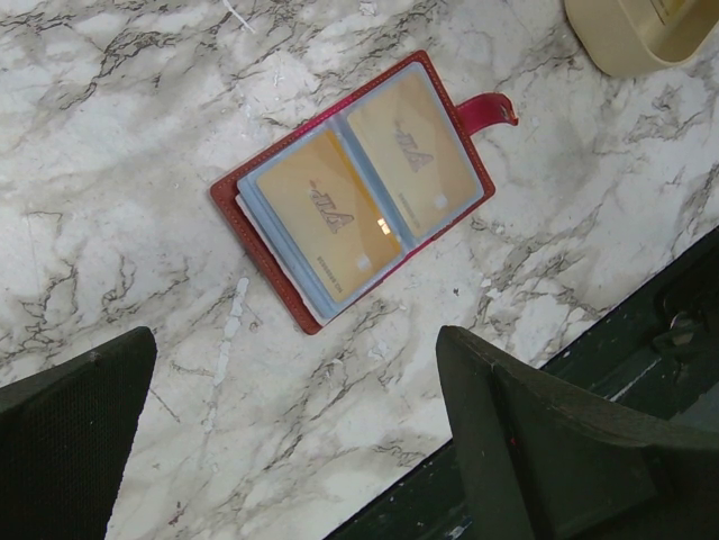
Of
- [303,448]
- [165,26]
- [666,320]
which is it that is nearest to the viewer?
[165,26]

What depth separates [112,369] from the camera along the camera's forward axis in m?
0.112

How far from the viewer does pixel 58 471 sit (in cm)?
8.7

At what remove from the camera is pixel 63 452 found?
89 mm

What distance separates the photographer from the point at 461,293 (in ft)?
1.105

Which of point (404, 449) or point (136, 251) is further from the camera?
point (404, 449)

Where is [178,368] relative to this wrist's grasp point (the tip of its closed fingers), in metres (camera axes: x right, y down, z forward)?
(-0.080, 0.034, 0.112)

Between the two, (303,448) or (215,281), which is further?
(303,448)

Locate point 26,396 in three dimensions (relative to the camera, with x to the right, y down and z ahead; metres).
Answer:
(-0.061, 0.023, 0.084)

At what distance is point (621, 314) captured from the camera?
40.7 cm

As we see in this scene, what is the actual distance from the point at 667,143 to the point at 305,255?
323 millimetres

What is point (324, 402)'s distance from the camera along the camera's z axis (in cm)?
30.1

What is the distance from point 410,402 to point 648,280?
0.234 m

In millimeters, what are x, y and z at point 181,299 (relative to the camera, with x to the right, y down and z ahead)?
(-97, 16, 258)

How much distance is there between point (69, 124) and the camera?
0.743 ft

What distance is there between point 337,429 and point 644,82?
34.7 cm

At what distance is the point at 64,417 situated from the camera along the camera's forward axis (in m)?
0.090

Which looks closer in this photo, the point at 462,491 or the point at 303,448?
the point at 303,448

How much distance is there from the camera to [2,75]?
213mm

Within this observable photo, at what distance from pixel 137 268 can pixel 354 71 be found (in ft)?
0.548

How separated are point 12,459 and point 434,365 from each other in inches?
11.14

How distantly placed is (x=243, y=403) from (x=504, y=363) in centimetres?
20.4

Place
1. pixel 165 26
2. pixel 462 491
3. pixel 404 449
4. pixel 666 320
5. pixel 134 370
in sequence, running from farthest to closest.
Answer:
pixel 666 320 > pixel 462 491 > pixel 404 449 > pixel 165 26 > pixel 134 370

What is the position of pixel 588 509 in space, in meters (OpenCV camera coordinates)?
(0.033, 0.034, 0.072)

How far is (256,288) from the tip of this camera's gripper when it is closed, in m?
0.134

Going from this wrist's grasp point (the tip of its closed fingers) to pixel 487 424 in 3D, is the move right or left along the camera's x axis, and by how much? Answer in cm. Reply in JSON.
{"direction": "right", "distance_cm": 4.8}

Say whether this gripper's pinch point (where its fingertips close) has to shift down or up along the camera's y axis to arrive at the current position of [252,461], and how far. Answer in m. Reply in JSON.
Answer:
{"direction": "down", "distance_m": 0.094}
